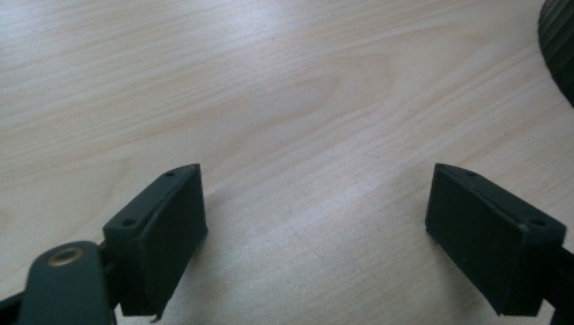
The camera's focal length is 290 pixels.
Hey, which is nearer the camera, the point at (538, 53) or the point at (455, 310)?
the point at (455, 310)

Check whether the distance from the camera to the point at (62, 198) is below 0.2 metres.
yep

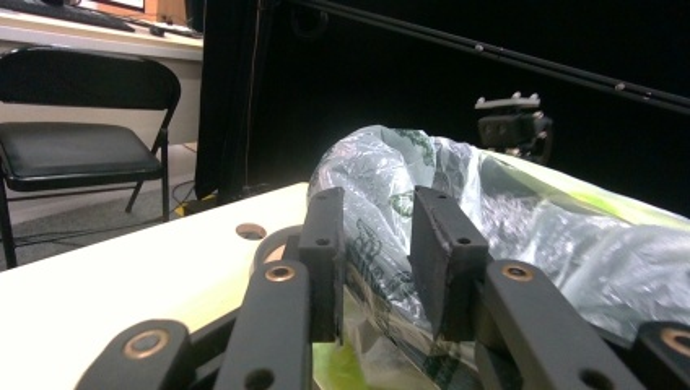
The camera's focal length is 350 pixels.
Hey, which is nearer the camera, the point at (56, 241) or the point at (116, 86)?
the point at (116, 86)

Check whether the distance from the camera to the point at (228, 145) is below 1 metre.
nope

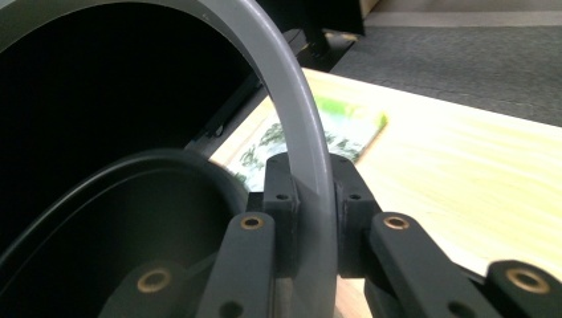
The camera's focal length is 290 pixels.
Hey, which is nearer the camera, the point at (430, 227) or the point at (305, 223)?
the point at (305, 223)

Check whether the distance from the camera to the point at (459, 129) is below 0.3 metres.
nope

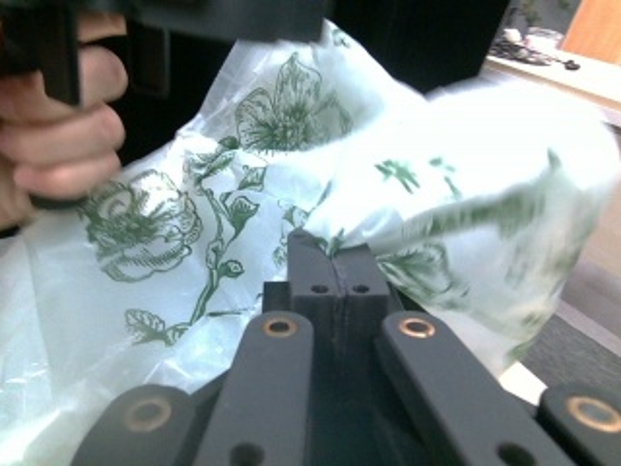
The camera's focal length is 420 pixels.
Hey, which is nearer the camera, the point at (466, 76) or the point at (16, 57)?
the point at (16, 57)

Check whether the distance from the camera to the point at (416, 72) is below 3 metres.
yep

